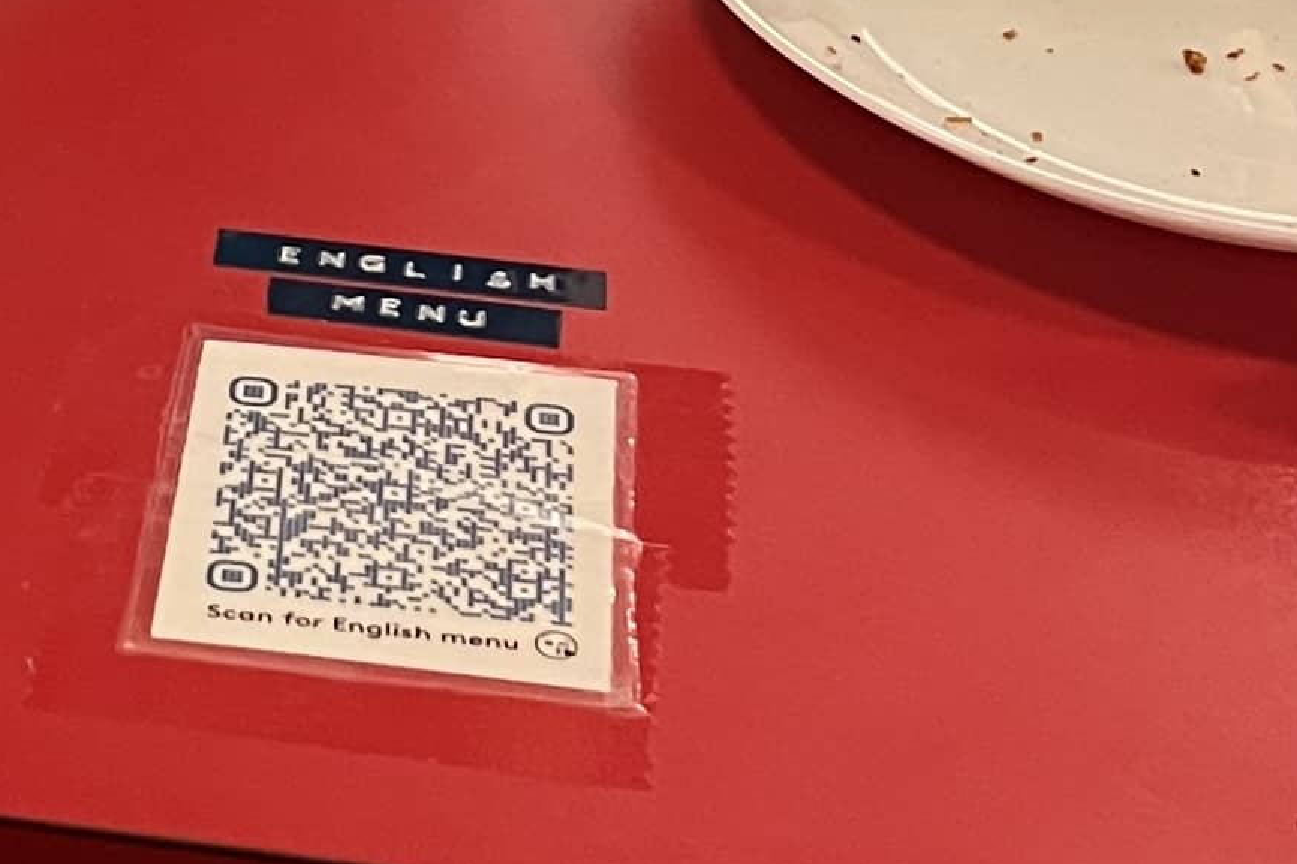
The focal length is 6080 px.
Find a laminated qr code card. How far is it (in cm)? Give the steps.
Pixel: (402, 515)
Edges: (172, 485), (631, 551)
Size in pixels = sqrt((631 - 172)^2 + (551 - 485)^2) = 464 px
Actual size: about 9.1 cm
Depth = focal length * actual size / size in pixels = 6080 * 9.1 / 464 = 119.2 cm
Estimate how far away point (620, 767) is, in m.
1.134
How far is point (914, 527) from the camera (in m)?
1.199
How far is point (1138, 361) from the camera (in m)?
1.251
